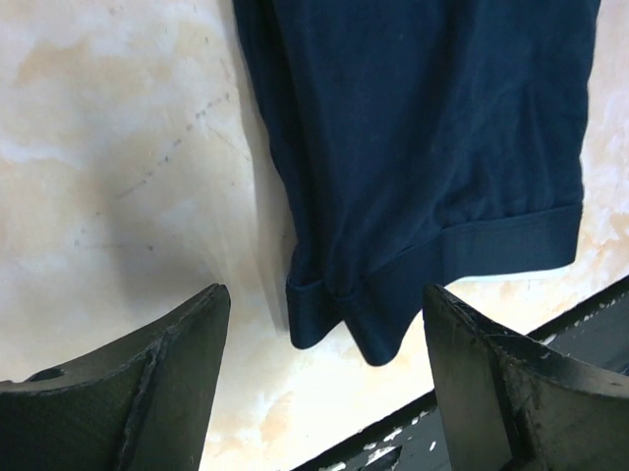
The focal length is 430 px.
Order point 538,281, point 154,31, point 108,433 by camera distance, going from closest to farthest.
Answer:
point 108,433 → point 154,31 → point 538,281

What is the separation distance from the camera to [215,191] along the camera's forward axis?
148 mm

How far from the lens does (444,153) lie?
168 mm

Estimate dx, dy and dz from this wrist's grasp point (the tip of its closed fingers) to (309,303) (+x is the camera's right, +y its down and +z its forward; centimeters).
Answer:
(-0.5, 0.7, 1.4)

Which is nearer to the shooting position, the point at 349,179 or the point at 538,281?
the point at 349,179

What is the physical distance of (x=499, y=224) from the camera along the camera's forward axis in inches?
7.75

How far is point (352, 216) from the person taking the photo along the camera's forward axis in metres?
0.160

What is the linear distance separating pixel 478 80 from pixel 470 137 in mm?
24

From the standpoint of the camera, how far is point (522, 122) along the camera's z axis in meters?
0.199

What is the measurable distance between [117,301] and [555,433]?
0.424 ft

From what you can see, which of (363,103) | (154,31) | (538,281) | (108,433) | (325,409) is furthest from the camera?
(538,281)

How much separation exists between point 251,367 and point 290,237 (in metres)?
0.055

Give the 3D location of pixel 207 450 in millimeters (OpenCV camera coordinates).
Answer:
(-43, 86, 170)

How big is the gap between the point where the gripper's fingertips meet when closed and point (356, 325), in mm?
32

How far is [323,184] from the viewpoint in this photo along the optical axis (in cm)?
15.0

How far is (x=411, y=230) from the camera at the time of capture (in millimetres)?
172

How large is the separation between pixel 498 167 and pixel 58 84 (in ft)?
0.576

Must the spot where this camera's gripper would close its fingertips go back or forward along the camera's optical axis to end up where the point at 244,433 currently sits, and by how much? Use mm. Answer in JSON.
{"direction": "forward", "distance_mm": 27}

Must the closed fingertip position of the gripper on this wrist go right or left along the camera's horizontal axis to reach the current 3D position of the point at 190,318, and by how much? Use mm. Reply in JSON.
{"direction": "left", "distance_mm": 34}

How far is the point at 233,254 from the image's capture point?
0.156 meters

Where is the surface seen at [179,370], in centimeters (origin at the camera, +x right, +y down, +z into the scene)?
(-3.2, 3.2, 9.9)

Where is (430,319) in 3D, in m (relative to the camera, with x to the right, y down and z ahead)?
(0.037, 0.026, 0.132)

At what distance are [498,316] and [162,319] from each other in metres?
0.196

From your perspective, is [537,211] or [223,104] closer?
[223,104]

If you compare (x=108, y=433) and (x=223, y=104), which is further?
(x=223, y=104)

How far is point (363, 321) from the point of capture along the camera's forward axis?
0.173m
